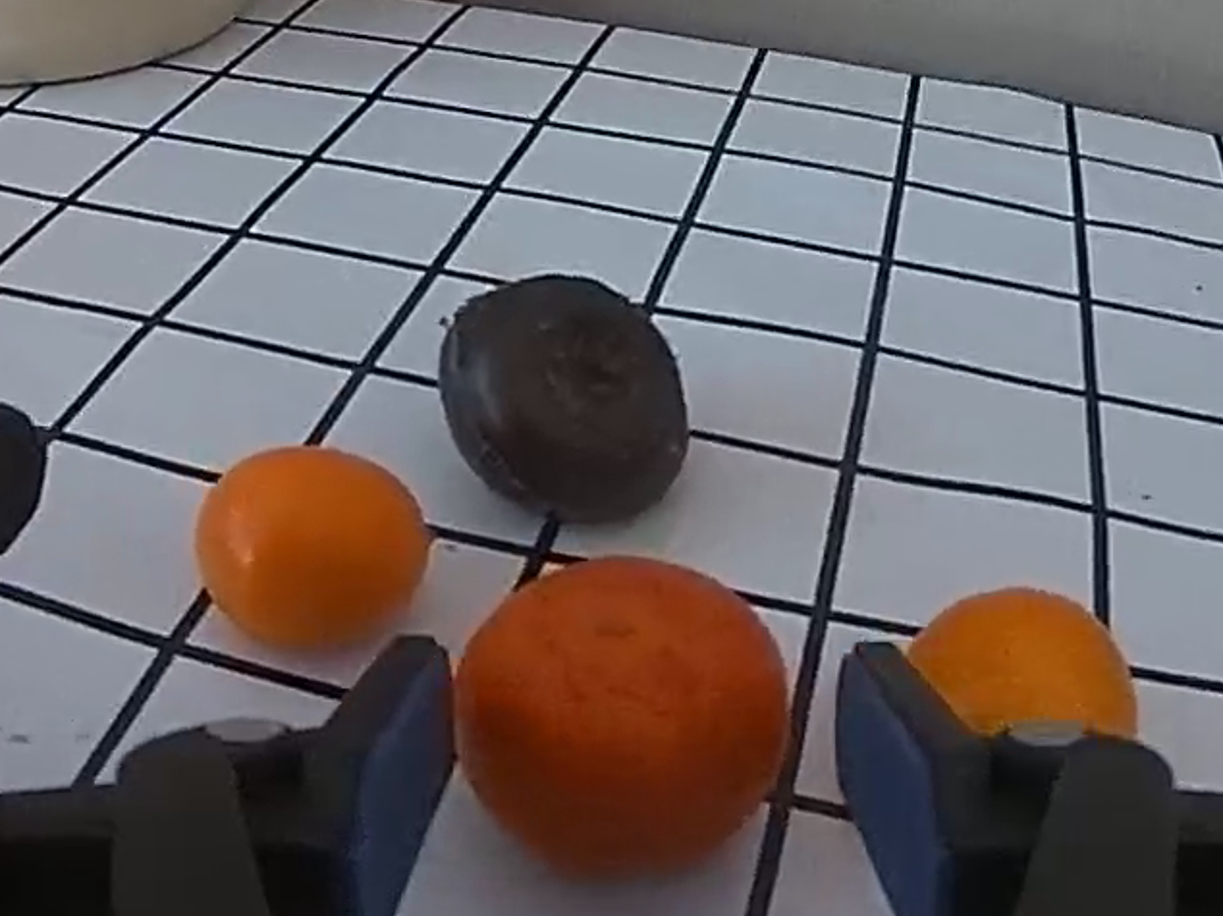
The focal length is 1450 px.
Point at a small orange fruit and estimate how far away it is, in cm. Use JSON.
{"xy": [311, 540], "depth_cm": 20.0}
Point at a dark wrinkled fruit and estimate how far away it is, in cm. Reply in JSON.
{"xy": [558, 384], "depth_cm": 23.2}
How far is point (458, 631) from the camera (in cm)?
21.8
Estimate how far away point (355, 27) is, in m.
0.422
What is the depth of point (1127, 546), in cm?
24.8
